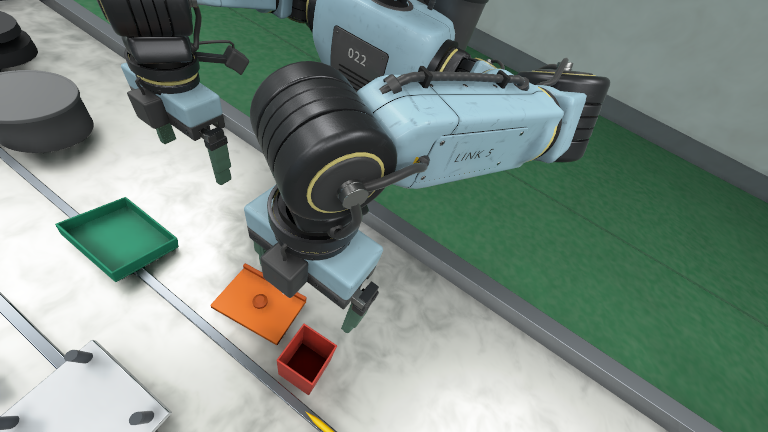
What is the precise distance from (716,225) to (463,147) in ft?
13.00

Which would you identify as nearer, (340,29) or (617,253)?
(340,29)

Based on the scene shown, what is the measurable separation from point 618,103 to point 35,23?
464.6 cm

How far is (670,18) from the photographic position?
2.92 meters

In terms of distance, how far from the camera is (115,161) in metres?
0.73

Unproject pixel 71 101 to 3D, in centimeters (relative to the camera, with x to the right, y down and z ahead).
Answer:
(-71.1, -26.1, 68.6)

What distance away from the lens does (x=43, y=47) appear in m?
0.90

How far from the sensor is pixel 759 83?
2865 mm

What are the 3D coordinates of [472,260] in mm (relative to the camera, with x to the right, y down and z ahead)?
(539, 271, 1837)

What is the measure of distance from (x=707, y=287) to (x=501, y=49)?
3189 mm

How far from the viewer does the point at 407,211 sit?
1949mm

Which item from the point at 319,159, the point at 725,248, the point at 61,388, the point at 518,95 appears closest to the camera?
the point at 319,159

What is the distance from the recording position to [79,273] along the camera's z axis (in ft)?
1.86

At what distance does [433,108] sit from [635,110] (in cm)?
448.9

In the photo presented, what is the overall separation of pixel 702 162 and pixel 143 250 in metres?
5.01

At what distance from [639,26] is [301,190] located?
4.36 metres

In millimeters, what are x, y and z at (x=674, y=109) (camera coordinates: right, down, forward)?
(3169, -1162, 3289)

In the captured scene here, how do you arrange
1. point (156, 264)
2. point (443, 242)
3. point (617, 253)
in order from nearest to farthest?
point (156, 264) → point (443, 242) → point (617, 253)

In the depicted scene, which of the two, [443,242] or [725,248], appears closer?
[443,242]

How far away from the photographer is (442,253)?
2.430 ft

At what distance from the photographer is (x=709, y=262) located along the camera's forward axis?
2.41m

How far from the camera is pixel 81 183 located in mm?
675

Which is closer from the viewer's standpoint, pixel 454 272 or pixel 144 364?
pixel 144 364
